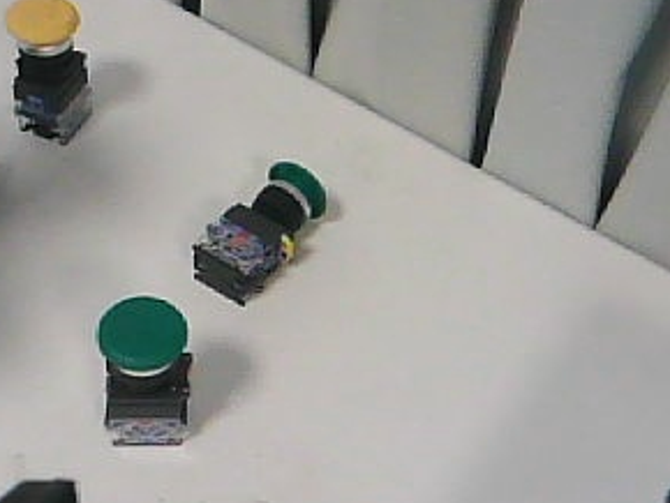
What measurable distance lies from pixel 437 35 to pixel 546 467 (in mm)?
239

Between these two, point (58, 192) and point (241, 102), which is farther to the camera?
point (241, 102)

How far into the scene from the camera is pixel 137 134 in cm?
67.0

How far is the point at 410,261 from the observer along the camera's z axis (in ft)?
2.056

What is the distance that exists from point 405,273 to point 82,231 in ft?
0.579

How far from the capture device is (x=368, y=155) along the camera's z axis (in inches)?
26.56

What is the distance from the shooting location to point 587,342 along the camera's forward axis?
60.0 cm

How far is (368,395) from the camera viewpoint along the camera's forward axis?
569mm

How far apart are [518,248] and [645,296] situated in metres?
0.075

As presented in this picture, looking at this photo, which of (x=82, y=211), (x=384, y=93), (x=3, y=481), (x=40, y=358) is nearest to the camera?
(x=3, y=481)

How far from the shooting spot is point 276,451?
0.544 metres

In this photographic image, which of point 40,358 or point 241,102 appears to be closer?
point 40,358

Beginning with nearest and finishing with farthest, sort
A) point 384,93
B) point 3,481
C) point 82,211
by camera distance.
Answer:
point 3,481
point 82,211
point 384,93

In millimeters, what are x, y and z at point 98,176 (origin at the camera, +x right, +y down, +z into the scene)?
(-133, -42, 647)

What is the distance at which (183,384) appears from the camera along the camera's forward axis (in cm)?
51.8

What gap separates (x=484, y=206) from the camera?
65.7 centimetres

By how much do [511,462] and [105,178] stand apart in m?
0.276

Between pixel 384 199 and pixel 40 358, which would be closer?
pixel 40 358

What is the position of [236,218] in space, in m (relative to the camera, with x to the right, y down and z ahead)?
(-0.051, -0.017, 0.596)

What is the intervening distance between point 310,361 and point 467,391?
82mm

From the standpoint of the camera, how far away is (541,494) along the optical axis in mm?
541

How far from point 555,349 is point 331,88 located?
0.225 m

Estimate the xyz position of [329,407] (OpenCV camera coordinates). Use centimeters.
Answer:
(-0.3, 7.8, 56.3)
